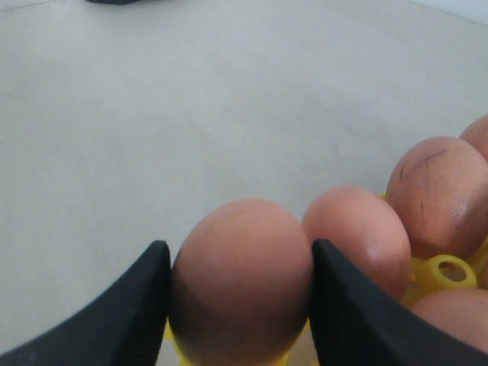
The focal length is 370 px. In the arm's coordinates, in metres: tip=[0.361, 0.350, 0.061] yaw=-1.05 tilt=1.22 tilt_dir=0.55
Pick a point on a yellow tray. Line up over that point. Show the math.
Yellow tray: at (450, 268)
Going straight down, the gripper lands at: (240, 267)
Offset right in the picture ≈ 0.078 m
Offset up in the picture ≈ 0.013 m
Picture right, in the arm's axes = (cos(yaw), sin(yaw)) = (cos(-1.05), sin(-1.05)) = (0.498, -0.867)
Picture up, in the arm's axes = (-sin(yaw), cos(yaw)) = (0.867, 0.498)
Move = offset right · picture right + offset up · picture up = 0.078 · (0.498, -0.867) + 0.013 · (0.867, 0.498) = (0.050, -0.061) m
Goal = tip + move = (0.361, 0.350) + (0.050, -0.061) = (0.411, 0.289) m
Distance to move = √(0.050² + (-0.061)²) = 0.079 m
Lined up already (within 0.02 m)? 0.079 ≥ 0.02, so no
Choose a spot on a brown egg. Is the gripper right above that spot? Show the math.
Brown egg: at (240, 290)
Going straight down, the gripper lands at: (240, 267)
Offset right in the picture ≈ 0.000 m
Offset up in the picture ≈ -0.020 m
Picture right, in the arm's axes = (cos(yaw), sin(yaw)) = (cos(-1.05), sin(-1.05)) = (0.498, -0.867)
Picture up, in the arm's axes = (-sin(yaw), cos(yaw)) = (0.867, 0.498)
Move = offset right · picture right + offset up · picture up = 0.000 · (0.498, -0.867) + (-0.020) · (0.867, 0.498) = (-0.017, -0.010) m
Goal = tip + move = (0.361, 0.350) + (-0.017, -0.010) = (0.344, 0.340) m
Distance to move = √((-0.017)² + (-0.010)²) = 0.01972 m
Lined up (within 0.02 m)? 0.01972 < 0.02, so yes
